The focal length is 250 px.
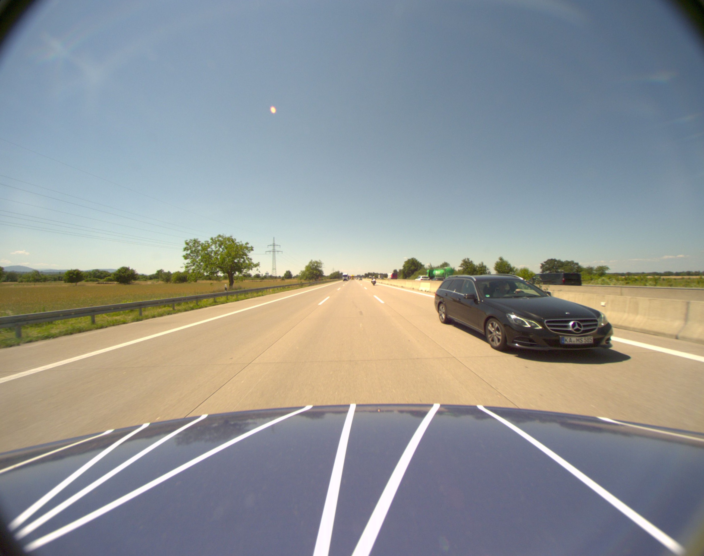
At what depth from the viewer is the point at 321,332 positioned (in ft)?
24.9

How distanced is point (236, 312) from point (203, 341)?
624 centimetres

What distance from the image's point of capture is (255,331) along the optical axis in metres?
8.03

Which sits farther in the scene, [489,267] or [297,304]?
[489,267]

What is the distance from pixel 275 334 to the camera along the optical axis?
7.52 m

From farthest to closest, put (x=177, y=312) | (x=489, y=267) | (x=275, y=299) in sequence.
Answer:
(x=489, y=267)
(x=275, y=299)
(x=177, y=312)

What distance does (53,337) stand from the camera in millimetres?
7601

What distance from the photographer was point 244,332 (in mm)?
7901

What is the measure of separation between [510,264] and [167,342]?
5635cm

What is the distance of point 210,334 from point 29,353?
398 cm

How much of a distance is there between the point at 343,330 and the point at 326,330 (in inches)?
21.1

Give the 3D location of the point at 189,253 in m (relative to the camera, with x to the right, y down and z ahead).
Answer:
(-22.51, -3.80, 34.04)

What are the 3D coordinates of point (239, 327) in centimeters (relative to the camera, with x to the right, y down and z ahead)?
(-409, 166, 888)

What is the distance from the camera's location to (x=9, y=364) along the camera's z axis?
5.44 metres

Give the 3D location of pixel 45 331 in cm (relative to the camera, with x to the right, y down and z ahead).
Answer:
(-1079, 176, 867)

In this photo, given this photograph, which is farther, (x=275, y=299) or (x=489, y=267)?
(x=489, y=267)

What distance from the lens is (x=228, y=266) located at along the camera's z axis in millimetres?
33904

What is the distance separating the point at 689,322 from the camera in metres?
5.18

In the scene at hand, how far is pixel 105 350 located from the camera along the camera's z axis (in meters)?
6.33

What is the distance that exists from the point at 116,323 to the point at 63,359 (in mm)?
4843

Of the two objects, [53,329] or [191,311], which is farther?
[191,311]

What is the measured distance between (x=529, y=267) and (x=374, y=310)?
148ft

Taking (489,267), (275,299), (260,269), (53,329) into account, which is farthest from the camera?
(489,267)
